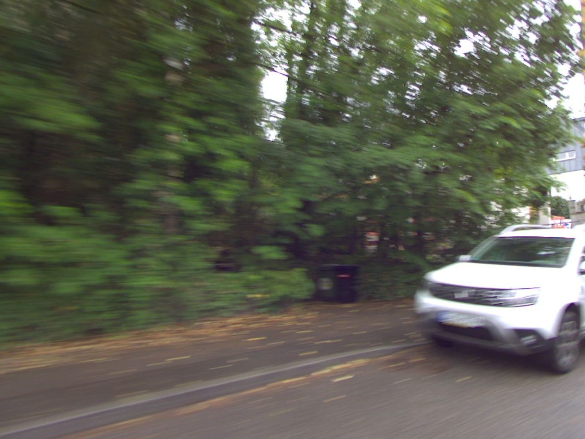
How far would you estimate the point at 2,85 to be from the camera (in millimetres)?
5000

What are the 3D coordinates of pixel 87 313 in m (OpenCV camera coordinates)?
(-2.73, 1.22, 6.34)

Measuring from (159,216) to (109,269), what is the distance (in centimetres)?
111

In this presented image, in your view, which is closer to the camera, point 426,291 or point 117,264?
point 426,291

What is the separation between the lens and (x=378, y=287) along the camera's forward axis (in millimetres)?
10495

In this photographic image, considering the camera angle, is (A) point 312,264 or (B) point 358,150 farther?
(A) point 312,264

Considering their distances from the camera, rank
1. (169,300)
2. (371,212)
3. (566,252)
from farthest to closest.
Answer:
(371,212), (169,300), (566,252)

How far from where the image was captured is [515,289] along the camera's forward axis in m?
4.74

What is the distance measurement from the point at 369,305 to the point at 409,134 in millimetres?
3636

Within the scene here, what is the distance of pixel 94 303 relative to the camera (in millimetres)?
6322

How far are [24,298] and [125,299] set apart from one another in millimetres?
1192

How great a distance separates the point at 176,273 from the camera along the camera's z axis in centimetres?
711

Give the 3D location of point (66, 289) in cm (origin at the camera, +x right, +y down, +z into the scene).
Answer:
(-262, 79, 554)

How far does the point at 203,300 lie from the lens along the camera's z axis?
744 cm

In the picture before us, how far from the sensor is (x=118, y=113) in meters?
7.80

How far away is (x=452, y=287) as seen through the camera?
520cm

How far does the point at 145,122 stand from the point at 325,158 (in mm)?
3565

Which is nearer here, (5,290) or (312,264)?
(5,290)

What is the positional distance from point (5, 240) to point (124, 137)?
3.92m

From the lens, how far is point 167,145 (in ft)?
22.0

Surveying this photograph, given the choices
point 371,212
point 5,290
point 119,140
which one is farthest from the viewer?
point 371,212

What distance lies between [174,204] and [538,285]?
485cm

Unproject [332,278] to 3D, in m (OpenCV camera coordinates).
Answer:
(1.02, 1.44, 11.32)
